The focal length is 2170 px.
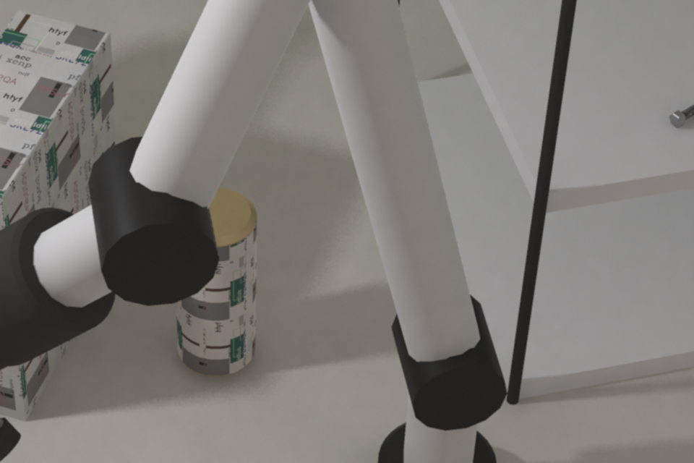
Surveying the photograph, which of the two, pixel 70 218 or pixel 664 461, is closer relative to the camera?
pixel 70 218

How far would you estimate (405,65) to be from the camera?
1.12 meters

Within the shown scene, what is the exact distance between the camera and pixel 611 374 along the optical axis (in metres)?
1.48

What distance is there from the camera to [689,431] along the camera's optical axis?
145.2 cm

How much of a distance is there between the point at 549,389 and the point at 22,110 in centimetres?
40.3

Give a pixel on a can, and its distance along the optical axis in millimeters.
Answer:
(227,299), 1412 millimeters

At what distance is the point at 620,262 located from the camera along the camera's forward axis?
1.54m

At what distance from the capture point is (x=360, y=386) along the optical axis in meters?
1.47

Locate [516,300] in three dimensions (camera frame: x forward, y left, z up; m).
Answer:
(1.508, -0.118, -0.048)

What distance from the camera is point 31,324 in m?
1.12

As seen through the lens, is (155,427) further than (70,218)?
Yes

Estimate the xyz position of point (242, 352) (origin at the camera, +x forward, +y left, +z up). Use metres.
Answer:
(1.458, 0.070, -0.081)

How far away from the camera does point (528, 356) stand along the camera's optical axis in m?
1.47

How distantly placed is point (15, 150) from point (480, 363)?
30.9 centimetres

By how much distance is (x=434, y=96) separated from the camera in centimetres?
165.5

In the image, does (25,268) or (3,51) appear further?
(3,51)

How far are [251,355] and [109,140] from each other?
174mm

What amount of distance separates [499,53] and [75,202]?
0.964 feet
